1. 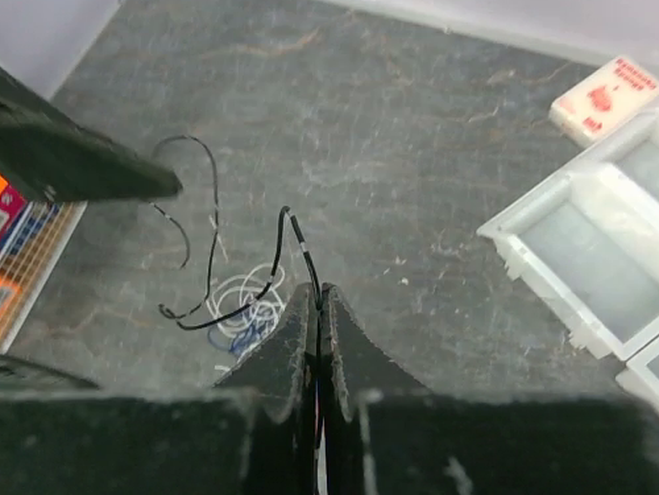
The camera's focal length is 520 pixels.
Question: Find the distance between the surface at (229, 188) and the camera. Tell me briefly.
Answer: The surface at (229, 188) is at a depth of 65.5 cm.

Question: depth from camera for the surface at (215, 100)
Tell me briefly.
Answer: The surface at (215, 100) is at a depth of 71.3 cm.

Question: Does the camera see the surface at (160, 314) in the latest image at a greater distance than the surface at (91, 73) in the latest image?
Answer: No.

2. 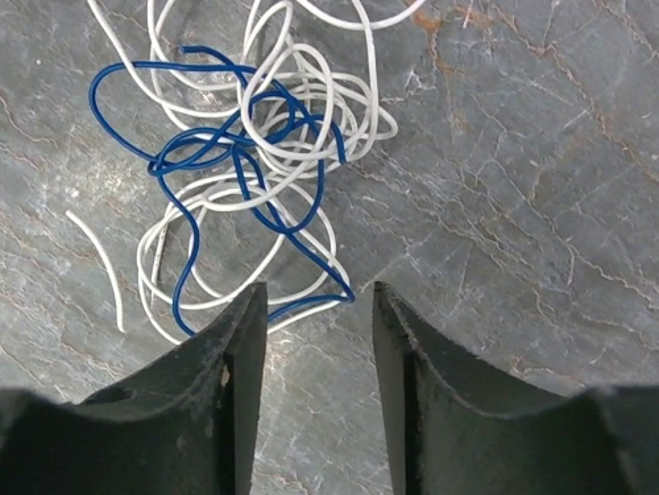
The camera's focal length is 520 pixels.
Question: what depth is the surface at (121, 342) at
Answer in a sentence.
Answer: From where the picture was taken, the surface at (121, 342) is about 19.4 cm away.

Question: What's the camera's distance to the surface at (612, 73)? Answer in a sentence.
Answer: Relative to the camera, the surface at (612, 73) sits at a depth of 17.1 cm.

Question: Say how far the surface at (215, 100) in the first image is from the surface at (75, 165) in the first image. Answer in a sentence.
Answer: In the real scene, the surface at (215, 100) in the first image and the surface at (75, 165) in the first image are separated by 55.0 cm, point to point.

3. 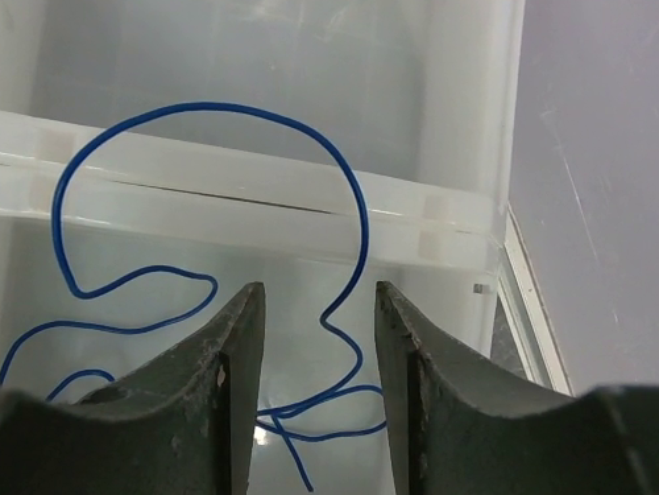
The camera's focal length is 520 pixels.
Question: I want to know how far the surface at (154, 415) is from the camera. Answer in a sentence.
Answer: Judging by eye, the surface at (154, 415) is 6.2 cm from the camera.

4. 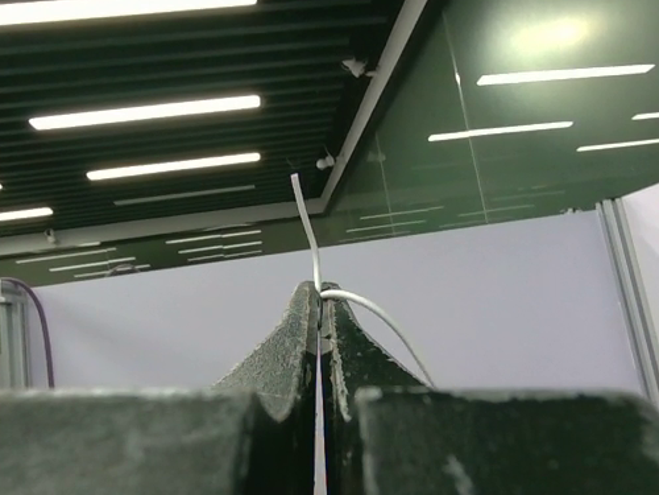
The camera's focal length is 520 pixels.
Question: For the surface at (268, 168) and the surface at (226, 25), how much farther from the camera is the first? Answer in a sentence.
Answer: The depth gap between the surface at (226, 25) and the farther surface at (268, 168) is 171.9 cm.

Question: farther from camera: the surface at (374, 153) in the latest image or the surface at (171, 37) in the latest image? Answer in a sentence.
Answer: Out of the surface at (374, 153) in the latest image and the surface at (171, 37) in the latest image, the one further from the camera is the surface at (374, 153) in the latest image.

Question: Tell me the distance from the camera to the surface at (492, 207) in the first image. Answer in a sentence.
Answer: Judging by eye, the surface at (492, 207) in the first image is 58.6 cm from the camera.

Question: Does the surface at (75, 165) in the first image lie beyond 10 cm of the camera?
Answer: Yes.

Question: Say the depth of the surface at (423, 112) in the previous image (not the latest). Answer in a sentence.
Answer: From the lens, the surface at (423, 112) in the previous image (not the latest) is about 21.8 cm away.

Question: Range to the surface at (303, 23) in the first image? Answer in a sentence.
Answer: The surface at (303, 23) in the first image sits 73.8 cm from the camera.

